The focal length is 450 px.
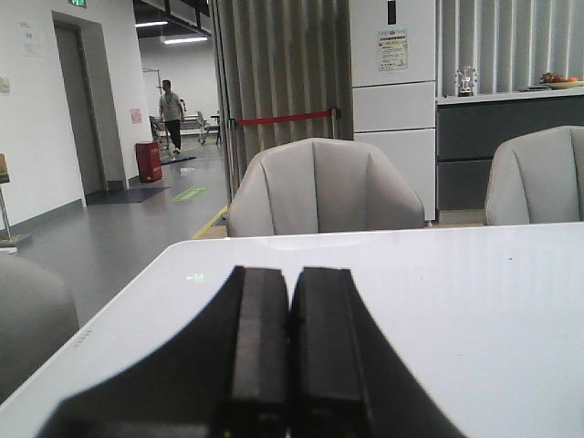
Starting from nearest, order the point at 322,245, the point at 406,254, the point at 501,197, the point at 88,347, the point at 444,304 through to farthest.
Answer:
the point at 88,347 → the point at 444,304 → the point at 406,254 → the point at 322,245 → the point at 501,197

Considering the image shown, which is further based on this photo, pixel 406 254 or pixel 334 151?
pixel 334 151

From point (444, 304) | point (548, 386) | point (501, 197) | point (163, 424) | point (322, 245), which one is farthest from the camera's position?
point (501, 197)

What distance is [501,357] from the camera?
0.465 metres

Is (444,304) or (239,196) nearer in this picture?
(444,304)

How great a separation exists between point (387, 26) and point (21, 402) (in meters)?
3.080

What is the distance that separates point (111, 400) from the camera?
65 mm

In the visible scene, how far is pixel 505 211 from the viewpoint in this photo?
3.256 ft

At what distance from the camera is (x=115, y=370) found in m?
0.494

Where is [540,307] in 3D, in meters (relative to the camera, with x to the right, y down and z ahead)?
(0.306, 0.135, 0.558)

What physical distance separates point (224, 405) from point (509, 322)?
1.785ft

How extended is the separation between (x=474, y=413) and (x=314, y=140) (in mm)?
938

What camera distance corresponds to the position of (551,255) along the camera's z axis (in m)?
0.723

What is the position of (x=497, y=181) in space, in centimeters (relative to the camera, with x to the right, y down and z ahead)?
(46.5, -4.0, 102.3)

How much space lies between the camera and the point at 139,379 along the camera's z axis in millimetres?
70

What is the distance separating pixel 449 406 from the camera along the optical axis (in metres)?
0.399

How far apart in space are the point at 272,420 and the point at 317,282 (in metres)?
0.039

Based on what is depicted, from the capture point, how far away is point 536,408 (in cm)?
38.7

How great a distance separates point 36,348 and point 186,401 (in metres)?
0.739

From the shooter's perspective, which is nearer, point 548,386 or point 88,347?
point 548,386

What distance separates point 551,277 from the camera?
0.640 metres

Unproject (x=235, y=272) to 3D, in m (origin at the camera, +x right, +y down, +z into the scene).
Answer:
(-0.014, 0.018, 0.109)

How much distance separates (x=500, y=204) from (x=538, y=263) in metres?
0.321
